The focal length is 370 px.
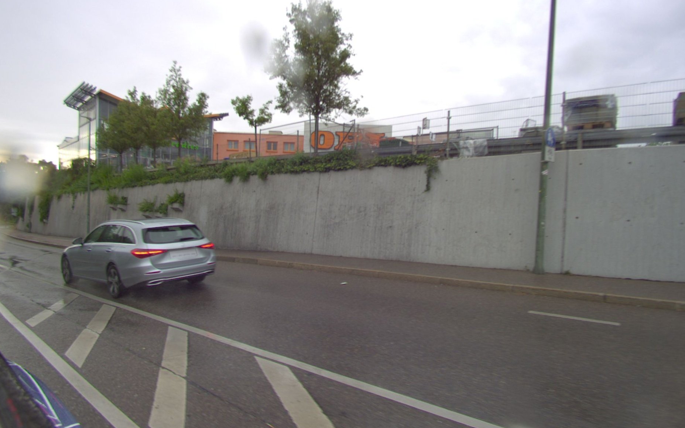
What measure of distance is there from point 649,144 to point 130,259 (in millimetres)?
9606

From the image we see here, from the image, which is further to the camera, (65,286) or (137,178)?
(137,178)

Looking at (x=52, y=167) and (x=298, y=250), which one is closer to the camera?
(x=298, y=250)

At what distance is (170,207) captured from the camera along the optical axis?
17.6 m

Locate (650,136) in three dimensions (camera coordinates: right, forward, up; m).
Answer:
(6.16, 7.51, 1.52)

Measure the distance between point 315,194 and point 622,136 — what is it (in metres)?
7.86

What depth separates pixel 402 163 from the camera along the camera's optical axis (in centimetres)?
993

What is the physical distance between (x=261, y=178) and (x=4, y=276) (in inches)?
303

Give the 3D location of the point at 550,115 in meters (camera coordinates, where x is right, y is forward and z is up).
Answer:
(4.18, 7.49, 1.93)

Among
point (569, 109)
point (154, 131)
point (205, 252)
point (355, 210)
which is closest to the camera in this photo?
point (205, 252)

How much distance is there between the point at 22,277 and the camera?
31.1 ft

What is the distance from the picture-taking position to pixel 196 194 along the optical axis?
16021 millimetres

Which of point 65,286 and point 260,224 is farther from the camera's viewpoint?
point 260,224

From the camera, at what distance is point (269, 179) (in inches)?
519

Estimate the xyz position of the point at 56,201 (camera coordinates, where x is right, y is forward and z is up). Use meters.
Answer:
(-26.57, 33.55, 1.08)

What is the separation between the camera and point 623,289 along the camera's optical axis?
6974 millimetres

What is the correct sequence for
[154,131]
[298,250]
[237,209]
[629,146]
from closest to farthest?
[629,146], [298,250], [237,209], [154,131]

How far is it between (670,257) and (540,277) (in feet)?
6.83

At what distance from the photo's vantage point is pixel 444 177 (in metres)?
9.24

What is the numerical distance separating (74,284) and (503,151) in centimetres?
1011

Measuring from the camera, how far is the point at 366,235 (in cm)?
1045

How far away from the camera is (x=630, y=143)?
712 centimetres

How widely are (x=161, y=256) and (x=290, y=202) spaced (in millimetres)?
6787
